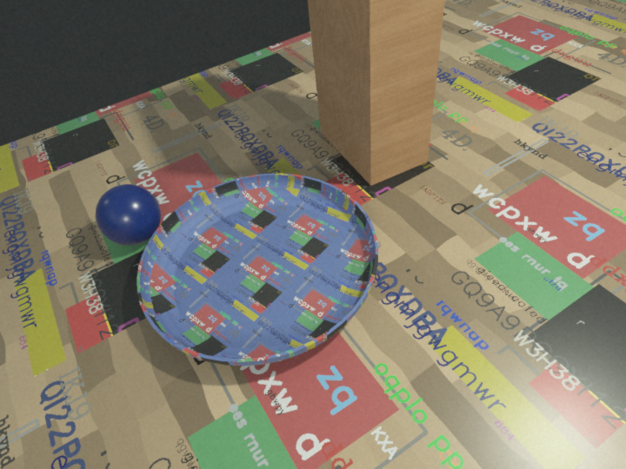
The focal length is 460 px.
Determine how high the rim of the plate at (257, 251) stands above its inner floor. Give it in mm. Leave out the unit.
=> 22
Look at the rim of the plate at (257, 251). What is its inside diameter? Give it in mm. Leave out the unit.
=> 197
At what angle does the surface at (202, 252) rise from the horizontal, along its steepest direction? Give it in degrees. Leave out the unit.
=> 0
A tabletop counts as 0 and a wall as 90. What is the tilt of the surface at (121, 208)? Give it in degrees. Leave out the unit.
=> 36
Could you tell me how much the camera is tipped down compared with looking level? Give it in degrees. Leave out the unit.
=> 47
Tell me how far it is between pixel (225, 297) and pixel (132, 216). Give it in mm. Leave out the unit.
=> 110
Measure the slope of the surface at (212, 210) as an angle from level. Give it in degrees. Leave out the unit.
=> 32
